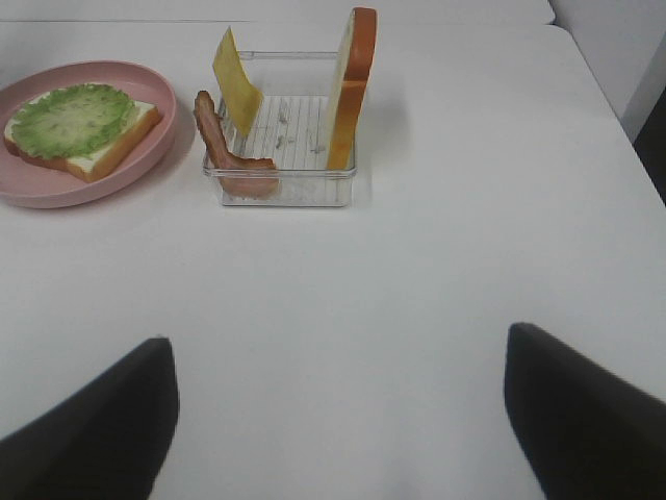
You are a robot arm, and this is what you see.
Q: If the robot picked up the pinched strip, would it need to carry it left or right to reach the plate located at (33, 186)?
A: left
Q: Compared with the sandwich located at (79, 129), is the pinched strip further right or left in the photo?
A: right
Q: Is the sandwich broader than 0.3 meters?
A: no
